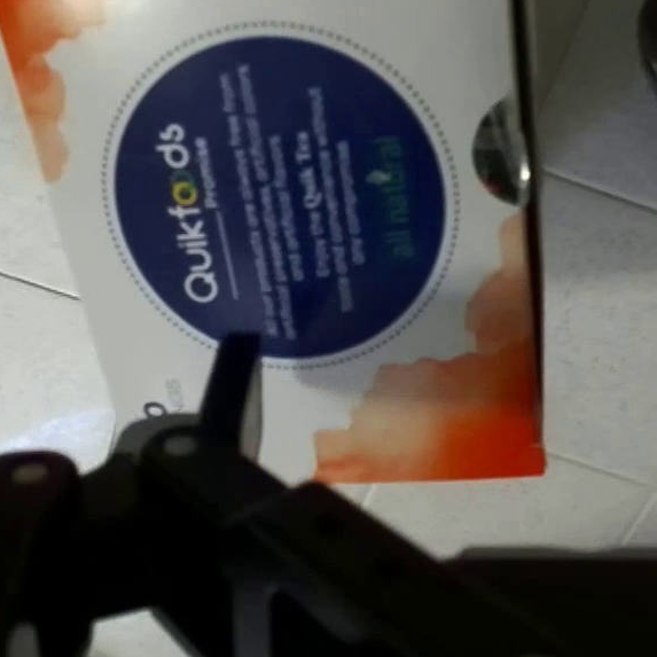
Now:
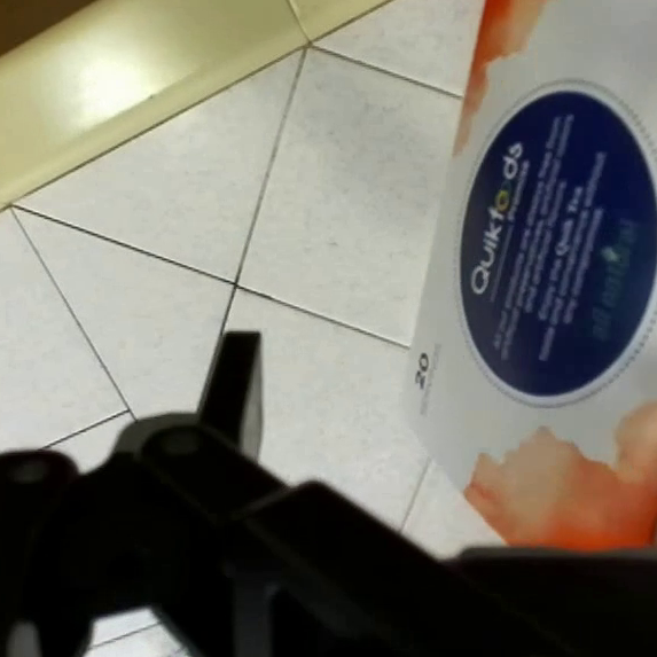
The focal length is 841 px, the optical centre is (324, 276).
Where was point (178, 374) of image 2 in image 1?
out of view
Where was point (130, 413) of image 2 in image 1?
out of view
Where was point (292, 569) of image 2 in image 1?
on the gripper
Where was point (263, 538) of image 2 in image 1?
on the gripper
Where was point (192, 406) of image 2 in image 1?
out of view
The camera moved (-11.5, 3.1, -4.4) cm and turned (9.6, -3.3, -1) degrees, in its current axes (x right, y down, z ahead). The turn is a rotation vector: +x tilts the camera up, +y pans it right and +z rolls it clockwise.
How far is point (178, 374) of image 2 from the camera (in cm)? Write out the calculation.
In image 1: out of view, so can't triangulate
Estimated depth ~ 39.2 cm
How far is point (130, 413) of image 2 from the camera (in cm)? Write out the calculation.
In image 1: out of view, so can't triangulate
Estimated depth ~ 40.1 cm
